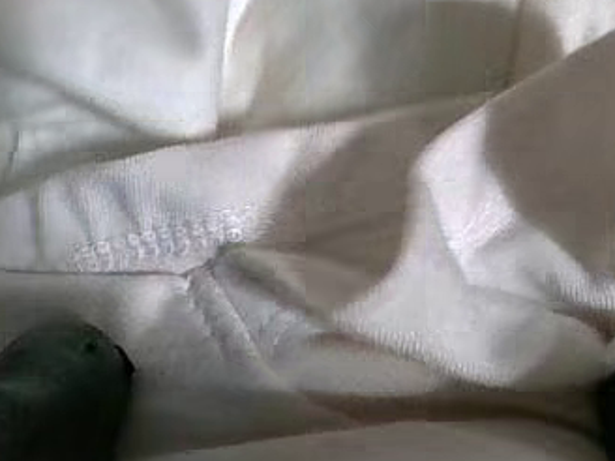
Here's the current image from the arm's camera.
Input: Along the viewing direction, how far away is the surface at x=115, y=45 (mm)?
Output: about 105 millimeters
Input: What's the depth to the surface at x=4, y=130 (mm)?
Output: about 108 millimeters
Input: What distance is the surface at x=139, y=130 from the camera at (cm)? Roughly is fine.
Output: about 11 centimeters
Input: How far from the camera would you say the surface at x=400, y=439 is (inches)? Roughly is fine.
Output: about 3 inches
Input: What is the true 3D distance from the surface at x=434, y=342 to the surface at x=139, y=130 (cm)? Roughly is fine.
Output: about 5 centimeters
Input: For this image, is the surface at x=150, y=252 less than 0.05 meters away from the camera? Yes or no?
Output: no
